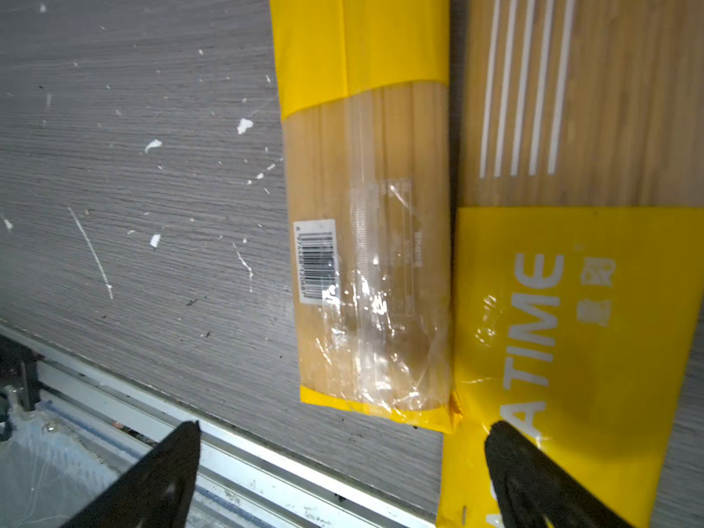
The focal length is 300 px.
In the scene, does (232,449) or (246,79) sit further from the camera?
(232,449)

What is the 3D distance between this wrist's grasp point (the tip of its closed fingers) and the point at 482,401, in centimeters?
6.0

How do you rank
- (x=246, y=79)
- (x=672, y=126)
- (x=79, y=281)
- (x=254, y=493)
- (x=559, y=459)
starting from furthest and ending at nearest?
1. (x=79, y=281)
2. (x=254, y=493)
3. (x=246, y=79)
4. (x=559, y=459)
5. (x=672, y=126)

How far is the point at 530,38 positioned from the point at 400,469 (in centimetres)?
19.8

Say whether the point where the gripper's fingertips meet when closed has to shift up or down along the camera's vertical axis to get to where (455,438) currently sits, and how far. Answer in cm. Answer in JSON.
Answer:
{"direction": "down", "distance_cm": 2.2}

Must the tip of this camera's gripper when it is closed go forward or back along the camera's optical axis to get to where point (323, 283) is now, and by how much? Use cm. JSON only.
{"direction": "forward", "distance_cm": 4.4}

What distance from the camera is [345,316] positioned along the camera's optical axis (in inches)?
5.40

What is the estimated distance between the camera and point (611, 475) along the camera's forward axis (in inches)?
4.27

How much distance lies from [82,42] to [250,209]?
0.170 metres

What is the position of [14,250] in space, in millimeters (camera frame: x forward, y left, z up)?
(279, 322, 12)

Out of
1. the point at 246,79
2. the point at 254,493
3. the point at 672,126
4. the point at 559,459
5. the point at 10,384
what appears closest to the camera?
the point at 672,126

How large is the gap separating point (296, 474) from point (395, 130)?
0.207 meters

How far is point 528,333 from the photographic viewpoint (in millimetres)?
110

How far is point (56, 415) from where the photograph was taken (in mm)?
294

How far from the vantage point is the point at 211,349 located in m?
0.209

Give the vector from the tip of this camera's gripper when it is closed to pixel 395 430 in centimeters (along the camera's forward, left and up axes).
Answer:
(7.3, -2.4, -3.7)

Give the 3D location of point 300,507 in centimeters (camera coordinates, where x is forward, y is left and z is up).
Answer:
(20.2, 3.6, -15.7)

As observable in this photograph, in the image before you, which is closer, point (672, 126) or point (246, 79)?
point (672, 126)

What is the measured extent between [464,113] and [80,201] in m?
0.285

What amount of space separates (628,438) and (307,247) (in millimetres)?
141

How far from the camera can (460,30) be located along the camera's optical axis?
4.98 inches

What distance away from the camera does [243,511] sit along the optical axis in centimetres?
22.3

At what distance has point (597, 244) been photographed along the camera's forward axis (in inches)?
3.87

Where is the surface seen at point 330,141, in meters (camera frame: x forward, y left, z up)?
(0.124, 0.009, 0.048)

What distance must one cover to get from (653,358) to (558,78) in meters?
0.093

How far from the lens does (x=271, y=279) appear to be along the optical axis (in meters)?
0.181
